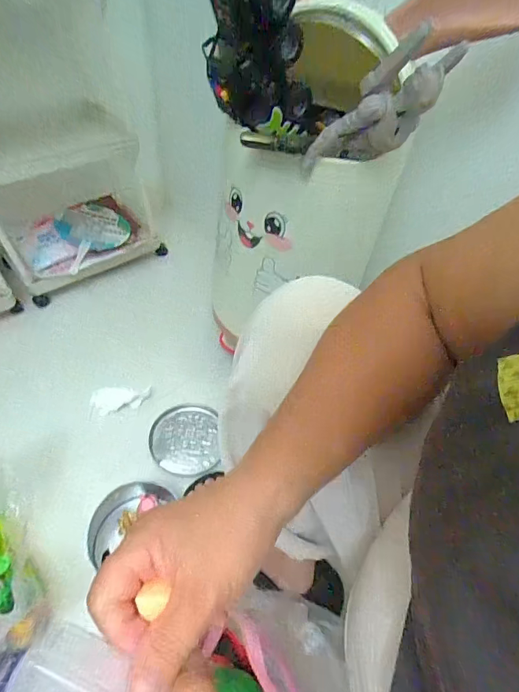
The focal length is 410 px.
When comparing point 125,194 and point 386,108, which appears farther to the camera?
point 125,194

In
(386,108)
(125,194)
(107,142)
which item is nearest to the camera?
(386,108)

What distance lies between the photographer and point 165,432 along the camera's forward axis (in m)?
0.735

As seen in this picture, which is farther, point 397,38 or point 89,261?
point 89,261

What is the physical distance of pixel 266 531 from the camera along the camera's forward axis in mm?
221

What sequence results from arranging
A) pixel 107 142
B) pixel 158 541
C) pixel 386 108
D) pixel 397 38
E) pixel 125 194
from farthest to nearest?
pixel 125 194
pixel 107 142
pixel 397 38
pixel 386 108
pixel 158 541

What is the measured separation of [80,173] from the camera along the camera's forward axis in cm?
94.3

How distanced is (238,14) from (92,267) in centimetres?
63.4

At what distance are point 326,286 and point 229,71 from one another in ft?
0.809

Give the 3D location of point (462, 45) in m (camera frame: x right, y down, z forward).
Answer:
(0.184, -0.273, 0.374)

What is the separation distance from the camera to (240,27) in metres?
0.446

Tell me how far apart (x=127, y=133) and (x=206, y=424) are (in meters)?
0.597

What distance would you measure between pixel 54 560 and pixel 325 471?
0.507 metres

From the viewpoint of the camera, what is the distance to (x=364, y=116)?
1.307 ft

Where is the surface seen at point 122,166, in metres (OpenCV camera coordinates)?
(-0.301, -0.393, 0.900)

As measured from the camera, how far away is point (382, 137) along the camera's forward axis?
423 mm

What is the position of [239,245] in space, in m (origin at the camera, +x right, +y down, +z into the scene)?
(-0.028, -0.140, 0.575)

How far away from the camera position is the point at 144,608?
214mm

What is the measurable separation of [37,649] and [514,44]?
0.829 metres

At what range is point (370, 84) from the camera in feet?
1.261

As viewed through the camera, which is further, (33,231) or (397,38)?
(33,231)

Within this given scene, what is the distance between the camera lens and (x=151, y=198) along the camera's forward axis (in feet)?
3.116

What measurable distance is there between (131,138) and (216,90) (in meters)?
0.455
